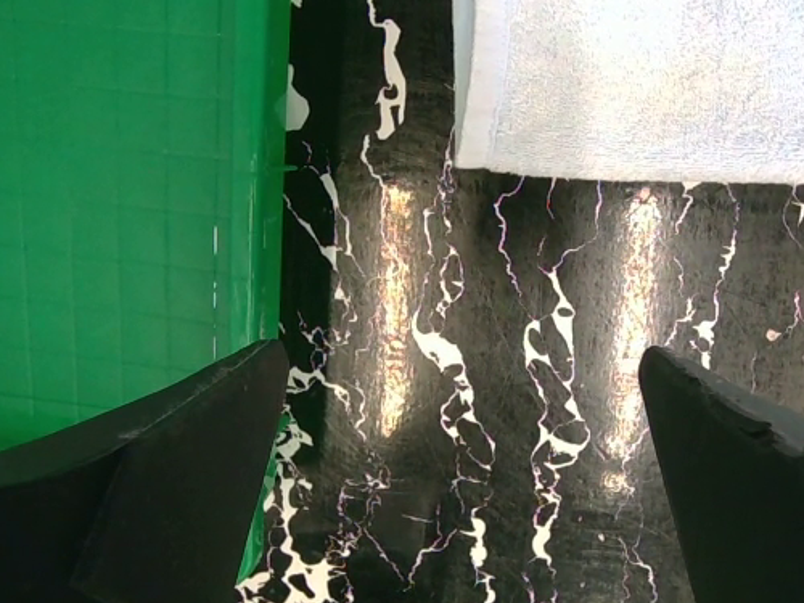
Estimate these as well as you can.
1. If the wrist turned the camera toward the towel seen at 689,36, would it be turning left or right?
right
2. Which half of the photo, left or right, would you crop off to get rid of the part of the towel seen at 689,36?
right
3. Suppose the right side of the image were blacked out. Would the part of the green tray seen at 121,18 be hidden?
no
